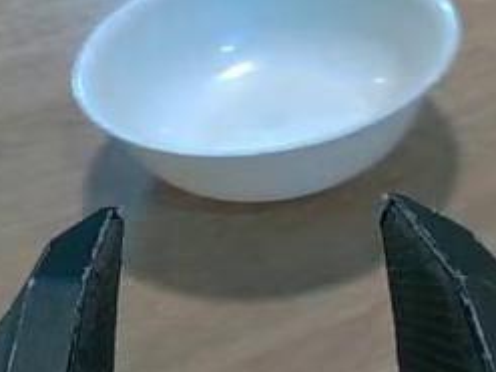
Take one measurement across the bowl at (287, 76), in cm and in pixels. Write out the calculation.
Real size ~ 14.2 cm
Endpoints: (73, 76), (440, 76)
Size in pixels = 440 - 73 = 367 px
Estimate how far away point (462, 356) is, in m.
0.079
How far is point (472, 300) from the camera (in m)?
0.082
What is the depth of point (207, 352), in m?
0.267
